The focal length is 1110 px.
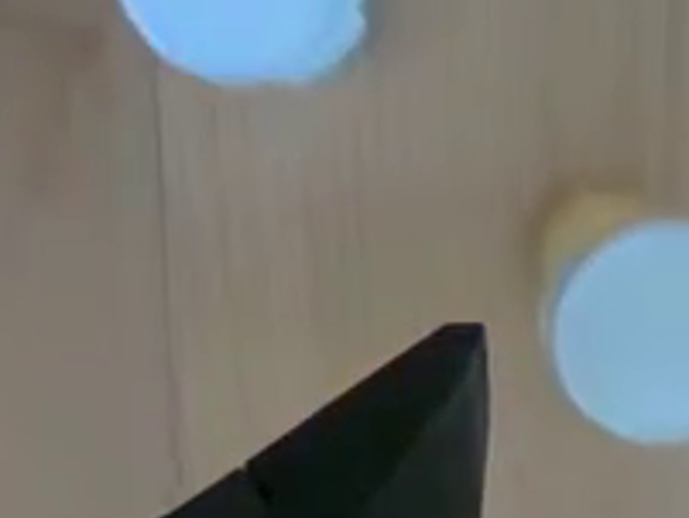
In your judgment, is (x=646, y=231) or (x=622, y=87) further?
(x=622, y=87)

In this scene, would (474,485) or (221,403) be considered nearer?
(474,485)

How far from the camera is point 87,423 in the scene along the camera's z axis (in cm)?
24.4

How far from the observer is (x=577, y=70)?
0.18 m

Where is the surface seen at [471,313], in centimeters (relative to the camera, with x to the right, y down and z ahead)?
(2.2, 0.9, 18.9)

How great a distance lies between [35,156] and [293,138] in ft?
0.23

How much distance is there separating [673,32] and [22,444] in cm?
15.3

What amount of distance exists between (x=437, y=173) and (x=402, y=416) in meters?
0.10

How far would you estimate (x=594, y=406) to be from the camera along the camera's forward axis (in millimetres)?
126

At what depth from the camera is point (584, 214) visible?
0.18 meters

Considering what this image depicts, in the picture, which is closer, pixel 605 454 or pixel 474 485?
pixel 474 485

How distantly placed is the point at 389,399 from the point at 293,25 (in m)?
0.05

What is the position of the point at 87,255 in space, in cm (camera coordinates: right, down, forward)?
(-4.8, -0.1, 23.9)

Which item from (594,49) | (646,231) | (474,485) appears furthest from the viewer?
(594,49)

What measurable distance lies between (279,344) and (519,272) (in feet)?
0.13

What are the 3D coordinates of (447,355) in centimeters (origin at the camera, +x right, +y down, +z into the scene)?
(0.9, 0.8, 9.8)

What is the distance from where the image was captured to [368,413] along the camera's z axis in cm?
8.7

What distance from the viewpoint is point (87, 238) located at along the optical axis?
23.9 cm

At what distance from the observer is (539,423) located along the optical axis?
190mm

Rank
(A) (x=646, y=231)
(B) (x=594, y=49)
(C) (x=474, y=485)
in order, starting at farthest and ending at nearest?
(B) (x=594, y=49), (A) (x=646, y=231), (C) (x=474, y=485)

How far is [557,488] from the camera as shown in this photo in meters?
0.19

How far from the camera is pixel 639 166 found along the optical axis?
0.18 meters
